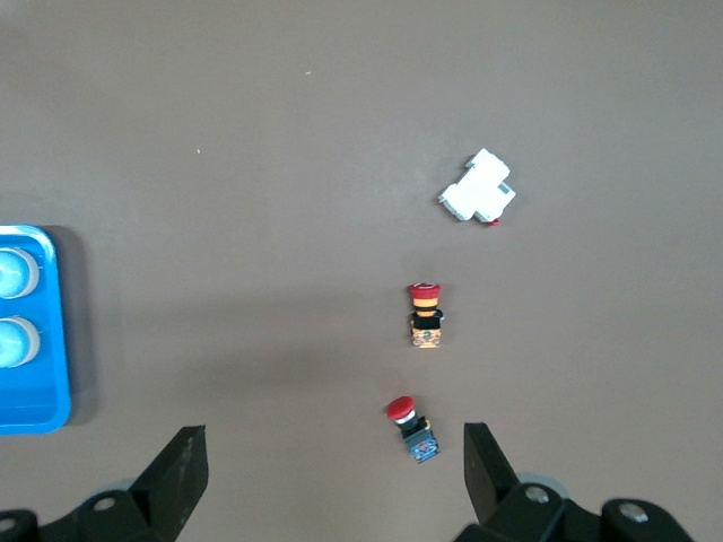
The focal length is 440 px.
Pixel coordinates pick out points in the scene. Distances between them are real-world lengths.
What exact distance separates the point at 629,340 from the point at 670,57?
35.4 cm

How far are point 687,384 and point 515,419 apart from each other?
0.753ft

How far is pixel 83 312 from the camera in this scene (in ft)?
1.85

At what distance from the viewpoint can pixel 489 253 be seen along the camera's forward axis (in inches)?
21.80

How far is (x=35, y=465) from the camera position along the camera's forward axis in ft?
1.92

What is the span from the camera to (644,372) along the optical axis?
0.57 m

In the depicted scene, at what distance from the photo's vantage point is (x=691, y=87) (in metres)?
0.53

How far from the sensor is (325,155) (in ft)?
1.78

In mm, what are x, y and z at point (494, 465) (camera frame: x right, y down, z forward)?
(36, 53, 119)

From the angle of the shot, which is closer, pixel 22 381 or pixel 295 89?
pixel 295 89

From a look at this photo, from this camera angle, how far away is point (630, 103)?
0.53 metres

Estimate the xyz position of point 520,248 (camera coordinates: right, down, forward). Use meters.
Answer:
(0.198, -0.030, 0.553)

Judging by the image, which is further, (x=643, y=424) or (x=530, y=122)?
(x=643, y=424)

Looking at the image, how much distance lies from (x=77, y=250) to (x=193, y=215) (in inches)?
6.24

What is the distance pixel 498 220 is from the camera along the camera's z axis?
52.8 cm

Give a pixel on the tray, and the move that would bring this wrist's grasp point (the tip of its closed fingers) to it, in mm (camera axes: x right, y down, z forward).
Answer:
(34, 407), offset (-422, 117, 404)

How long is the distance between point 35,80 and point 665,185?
0.80 meters
